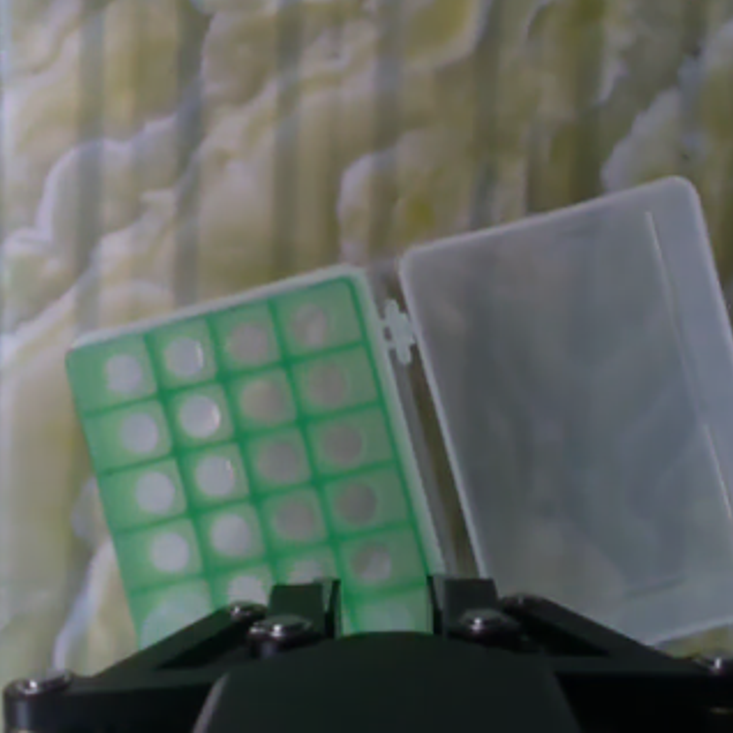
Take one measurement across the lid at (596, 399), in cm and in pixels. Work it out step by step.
Actual size ~ 17.5 cm
Edges: (546, 214), (662, 639)
Size in pixels = sqrt((662 - 546)**2 + (639 - 214)**2) = 441 px
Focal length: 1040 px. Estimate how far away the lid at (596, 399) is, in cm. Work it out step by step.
Depth = focal length * actual size / size in pixels = 1040 * 17.5 / 441 = 41.3 cm
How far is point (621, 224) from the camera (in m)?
0.41
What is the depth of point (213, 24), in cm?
41.9
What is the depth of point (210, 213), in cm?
42.2
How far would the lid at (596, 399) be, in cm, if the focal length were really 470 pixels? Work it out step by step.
Depth = focal length * actual size / size in pixels = 470 * 17.5 / 441 = 18.7 cm
